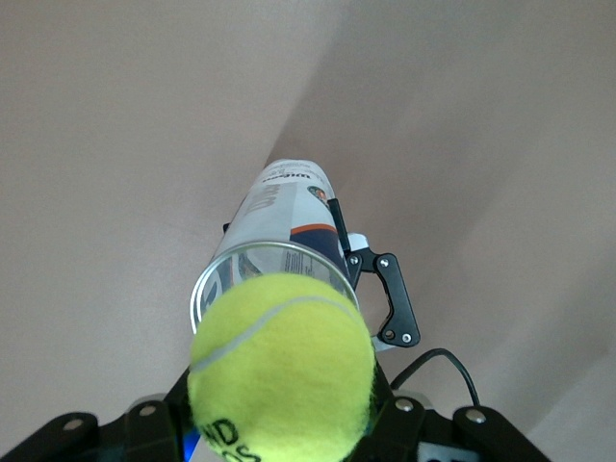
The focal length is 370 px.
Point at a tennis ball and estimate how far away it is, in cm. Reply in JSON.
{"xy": [281, 375], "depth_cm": 10.0}
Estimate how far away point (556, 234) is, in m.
0.39
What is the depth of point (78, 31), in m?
0.30
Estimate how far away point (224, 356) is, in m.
0.10
